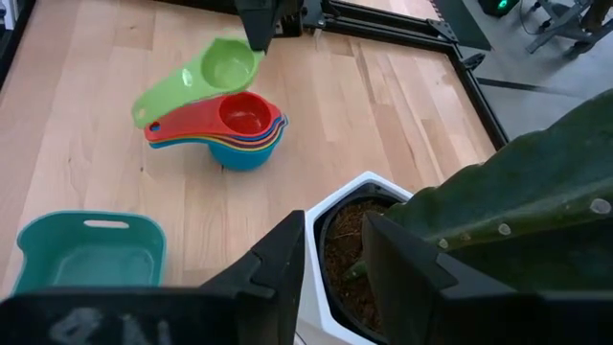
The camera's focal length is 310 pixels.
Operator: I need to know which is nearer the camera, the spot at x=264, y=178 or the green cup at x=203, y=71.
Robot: green cup at x=203, y=71
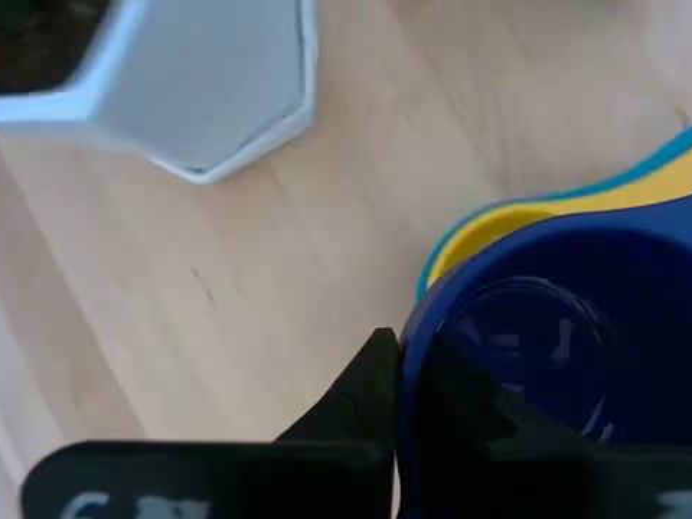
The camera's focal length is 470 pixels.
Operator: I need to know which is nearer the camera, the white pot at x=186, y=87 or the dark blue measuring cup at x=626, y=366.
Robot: dark blue measuring cup
